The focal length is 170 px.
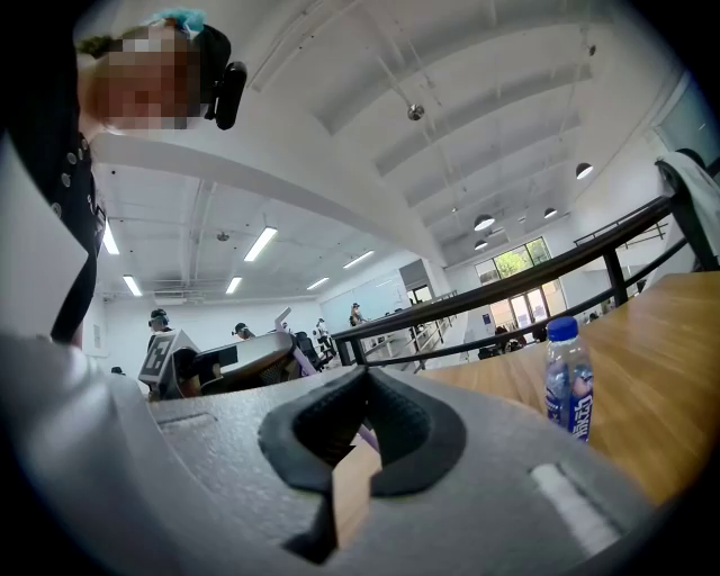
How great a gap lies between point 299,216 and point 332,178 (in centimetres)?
234.6

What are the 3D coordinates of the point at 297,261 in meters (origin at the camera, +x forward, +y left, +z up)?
(5.651, 2.251, 0.806)

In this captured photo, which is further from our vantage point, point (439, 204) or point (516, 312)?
point (516, 312)

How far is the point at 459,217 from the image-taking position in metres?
5.058

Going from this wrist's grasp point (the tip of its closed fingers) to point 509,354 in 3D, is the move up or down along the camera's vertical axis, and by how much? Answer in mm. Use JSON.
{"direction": "down", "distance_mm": 203}

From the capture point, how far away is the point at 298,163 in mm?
1341

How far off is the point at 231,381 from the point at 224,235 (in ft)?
10.313

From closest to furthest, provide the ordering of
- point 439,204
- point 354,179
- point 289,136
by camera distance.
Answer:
point 289,136, point 354,179, point 439,204

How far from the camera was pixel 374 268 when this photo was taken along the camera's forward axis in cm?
594.6

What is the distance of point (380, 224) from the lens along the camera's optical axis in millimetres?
2330

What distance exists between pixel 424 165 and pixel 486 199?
2.760 meters

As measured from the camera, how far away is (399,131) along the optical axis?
2.388 meters

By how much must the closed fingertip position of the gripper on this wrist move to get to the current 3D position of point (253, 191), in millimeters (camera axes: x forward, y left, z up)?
(1022, 864, 797)

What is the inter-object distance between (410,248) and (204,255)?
5.230m

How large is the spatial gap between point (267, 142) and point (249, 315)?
20.040ft

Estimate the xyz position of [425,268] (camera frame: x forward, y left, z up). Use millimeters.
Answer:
(5156, -1983, 520)

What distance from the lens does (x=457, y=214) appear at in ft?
15.820

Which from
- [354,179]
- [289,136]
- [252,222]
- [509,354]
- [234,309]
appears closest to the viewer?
[509,354]

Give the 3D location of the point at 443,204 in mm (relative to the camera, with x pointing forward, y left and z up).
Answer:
(4518, -2411, 2400)

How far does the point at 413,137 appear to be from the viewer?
2563 mm

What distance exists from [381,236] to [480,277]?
5.277 meters

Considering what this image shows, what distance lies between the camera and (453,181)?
3673 mm

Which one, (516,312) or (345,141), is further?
(516,312)

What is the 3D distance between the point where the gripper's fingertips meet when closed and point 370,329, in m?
0.905

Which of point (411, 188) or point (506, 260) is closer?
point (411, 188)

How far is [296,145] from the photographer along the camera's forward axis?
1.387 meters

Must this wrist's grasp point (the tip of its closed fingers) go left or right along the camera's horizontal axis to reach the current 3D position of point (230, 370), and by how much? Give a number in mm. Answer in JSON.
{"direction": "left", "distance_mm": 112}
